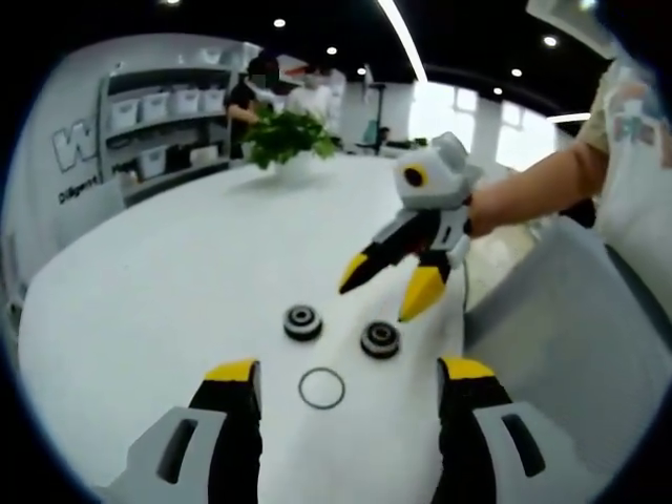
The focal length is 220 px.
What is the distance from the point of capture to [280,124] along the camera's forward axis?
0.647 m

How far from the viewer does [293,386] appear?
0.181 meters

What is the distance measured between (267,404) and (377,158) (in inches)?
70.41

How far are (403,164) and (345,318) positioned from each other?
7.33 inches

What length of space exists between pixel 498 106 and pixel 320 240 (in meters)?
5.438

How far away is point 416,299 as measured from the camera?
16.2 cm

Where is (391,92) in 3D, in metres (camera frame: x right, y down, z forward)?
(1.078, -3.750, 3.981)

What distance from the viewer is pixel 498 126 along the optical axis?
3.332 meters

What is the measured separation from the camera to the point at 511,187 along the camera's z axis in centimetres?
22.3

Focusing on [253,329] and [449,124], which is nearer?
[253,329]

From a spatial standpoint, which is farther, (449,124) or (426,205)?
(449,124)

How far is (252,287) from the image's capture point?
0.297 meters

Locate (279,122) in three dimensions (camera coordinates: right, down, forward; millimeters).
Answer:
(-221, -469, 647)

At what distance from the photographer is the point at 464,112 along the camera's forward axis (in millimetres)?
3550

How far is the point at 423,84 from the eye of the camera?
11.859 ft

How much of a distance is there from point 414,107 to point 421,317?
522.3 centimetres

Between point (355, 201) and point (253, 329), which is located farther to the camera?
point (355, 201)

